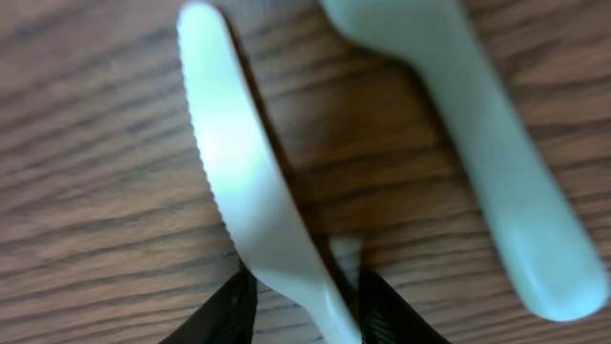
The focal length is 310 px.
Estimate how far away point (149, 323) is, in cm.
10.2
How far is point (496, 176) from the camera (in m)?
0.080
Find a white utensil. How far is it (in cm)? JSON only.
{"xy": [274, 247], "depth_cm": 8.3}
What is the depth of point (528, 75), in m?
0.072
